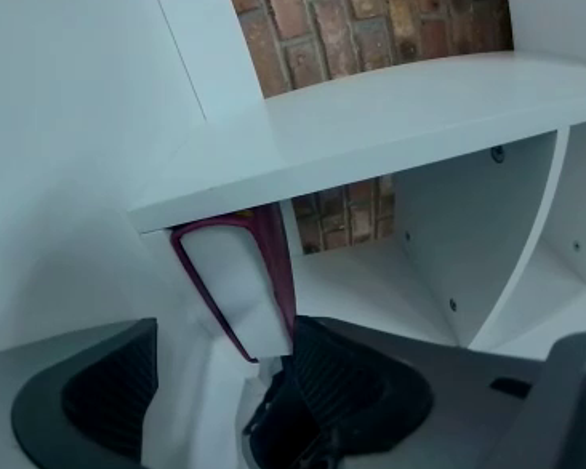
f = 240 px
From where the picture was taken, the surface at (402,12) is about 10.4 in away.
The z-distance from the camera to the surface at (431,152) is 3.9 in.
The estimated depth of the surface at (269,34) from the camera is 10.2 in.
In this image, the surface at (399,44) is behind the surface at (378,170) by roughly 7.6 in.
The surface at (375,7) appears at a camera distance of 10.1 in.
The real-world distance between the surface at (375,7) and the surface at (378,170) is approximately 13.3 in.
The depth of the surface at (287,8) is 9.6 in.
